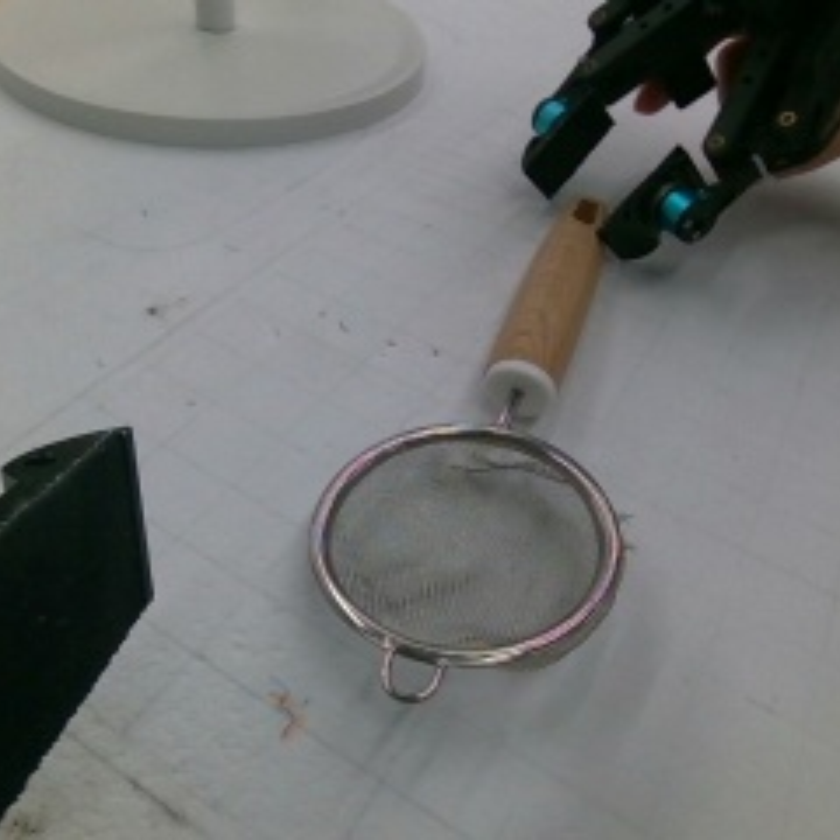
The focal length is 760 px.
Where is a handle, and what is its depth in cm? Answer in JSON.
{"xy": [533, 348], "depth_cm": 21.7}
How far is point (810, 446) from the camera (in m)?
0.230
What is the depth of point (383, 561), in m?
0.182
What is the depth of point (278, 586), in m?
0.174
